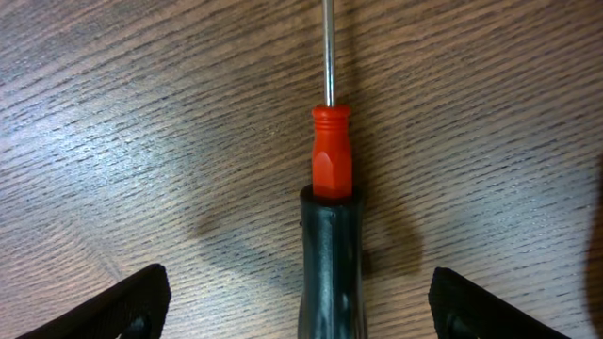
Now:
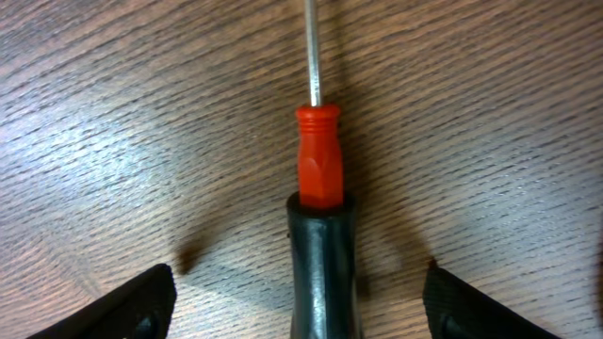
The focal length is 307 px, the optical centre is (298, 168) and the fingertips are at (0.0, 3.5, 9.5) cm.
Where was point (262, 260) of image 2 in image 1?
[273, 248]
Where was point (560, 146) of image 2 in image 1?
[550, 149]
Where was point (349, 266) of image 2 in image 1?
[354, 255]
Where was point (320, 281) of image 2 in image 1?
[329, 264]
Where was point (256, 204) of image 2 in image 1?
[271, 196]
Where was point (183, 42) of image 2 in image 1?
[212, 47]
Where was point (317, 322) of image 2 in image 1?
[325, 304]
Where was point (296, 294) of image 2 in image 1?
[305, 278]
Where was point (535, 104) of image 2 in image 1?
[527, 110]
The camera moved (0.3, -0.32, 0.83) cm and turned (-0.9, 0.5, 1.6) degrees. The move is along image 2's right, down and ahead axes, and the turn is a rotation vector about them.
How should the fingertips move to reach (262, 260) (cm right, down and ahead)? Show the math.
In image 1: (273, 248)
Lens distortion: small
With the camera's turn undone = (273, 248) rotated by (0.9, -0.5, -1.6) degrees = (273, 244)
Shift in y = 244 - 260 = -16 px
Pixels from centre = 244 - 168 = 76 px
Depth = (focal length * move down - pixels from centre * move ahead) / shift = (307 * (-0.32) - 76 * 0.83) / (-16) = (-98.24 - 63.08) / (-16) = -161.32 / (-16) = 10.1 cm
Right of the camera = (x - centre x) * depth / focal length = (262 - 298) * 10.1 / 307 = -1.2 cm
Down from the camera = (y - centre y) * depth / focal length = (260 - 168) * 10.1 / 307 = 3.0 cm
From the fingertips = (right, down, depth) - fingertips = (-1.2, 3.0, 10.1) - (0.0, 3.5, 9.5) = (-1.2, -0.5, 0.6) cm
If I closed now, would that point be between the fingertips? maybe
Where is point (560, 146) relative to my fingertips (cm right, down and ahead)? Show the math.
In image 1: (550, 149)
Lens distortion: small
With the camera's turn undone = (550, 149) rotated by (0.9, -0.5, -1.6) degrees = (545, 137)
Shift in x = 545 - 560 = -15 px
Pixels from centre = 545 - 298 = 247 px
Depth = (focal length * move right - pixels from centre * move ahead) / shift = (307 * 0.3 - 247 * 0.83) / (-15) = (92.1 - 205.01) / (-15) = -112.91 / (-15) = 7.5 cm
Right of the camera = (x - centre x) * depth / focal length = (560 - 298) * 7.5 / 307 = 6.4 cm
Down from the camera = (y - centre y) * depth / focal length = (146 - 168) * 7.5 / 307 = -0.5 cm
From the fingertips = (right, down, depth) - fingertips = (6.4, -0.5, 7.5) - (0.0, 3.5, 9.5) = (6.4, -4.0, -2.0) cm
If I closed now, would that point be between the fingertips? no
